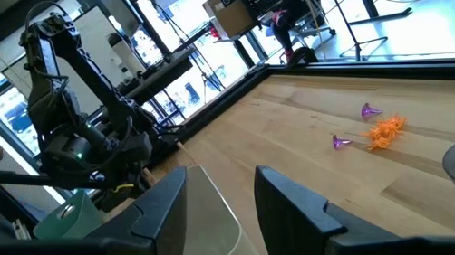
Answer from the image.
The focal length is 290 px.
Question: Teleop check — nudging the hand 5 inches forward, would it still be short of the small purple trinket near (339, 142)? Answer yes or no.
Answer: yes

Question: Could you tell me how far to the left or right the small purple trinket near (339, 142) is from the fingers, in inches?
Answer: right 7.0 inches

